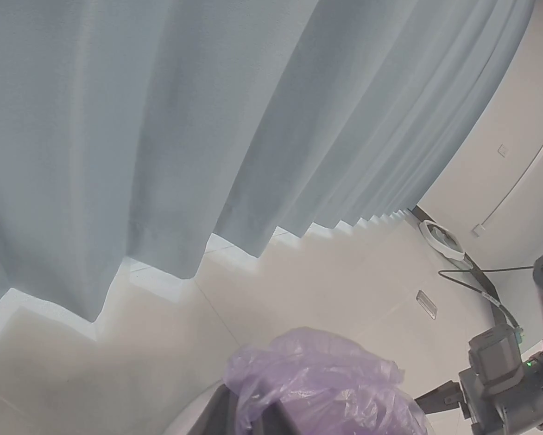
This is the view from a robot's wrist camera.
In the actual world, the point at (104,322) is how far from the point at (321,188)? Answer in a sentence.
Answer: The direct distance between the point at (104,322) and the point at (321,188) works out to 55.2 centimeters.
In the actual world, the point at (182,248) is how far from the point at (432,106)? Answer in a sentence.
Answer: The direct distance between the point at (182,248) and the point at (432,106) works out to 89.2 centimeters.
In the actual world, the point at (22,276) is how far from the point at (115,141)? Answer in a sentence.
Answer: The direct distance between the point at (22,276) and the point at (115,141) works out to 23.5 centimeters.
camera to the point at (115,141) distance pls
Answer in a sentence.
Answer: Along the camera's viewing axis, the point at (115,141) is 20.6 centimeters out.
Distance of the point at (432,106) from the lens? Answer in a sentence.
Answer: Relative to the camera, the point at (432,106) sits at a depth of 72.2 centimeters.
i need the depth for the point at (182,248)
Answer in a sentence.
Answer: The distance between the camera and the point at (182,248) comes out to 35.5 centimeters.
Which is farther from the spot the photo was taken from, the point at (321,188) or the point at (300,42)? Answer in a sentence.
Answer: Of the point at (321,188) and the point at (300,42), the one sitting further away is the point at (321,188).
